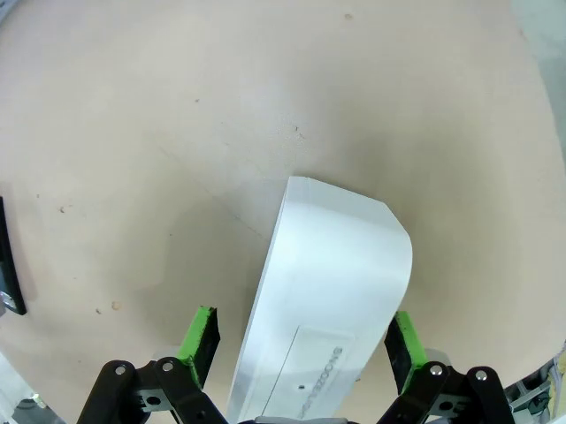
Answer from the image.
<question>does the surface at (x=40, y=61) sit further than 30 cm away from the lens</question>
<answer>No</answer>
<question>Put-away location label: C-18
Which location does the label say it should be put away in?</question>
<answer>The label says it goes in C-18.</answer>
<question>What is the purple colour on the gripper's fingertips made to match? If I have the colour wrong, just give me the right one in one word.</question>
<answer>Green</answer>
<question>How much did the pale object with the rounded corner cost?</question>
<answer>The photo can't show what it cost.</answer>
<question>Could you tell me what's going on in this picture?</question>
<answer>A black gripper with two fingers is reaching over a beige surface toward a white, box-like object with printed lettering, with part of a dark object at the left edge.</answer>
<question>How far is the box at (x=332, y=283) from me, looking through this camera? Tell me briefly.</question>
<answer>9.2 cm from the camera.</answer>
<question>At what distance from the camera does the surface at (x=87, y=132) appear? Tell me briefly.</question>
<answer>17.0 cm or so.</answer>
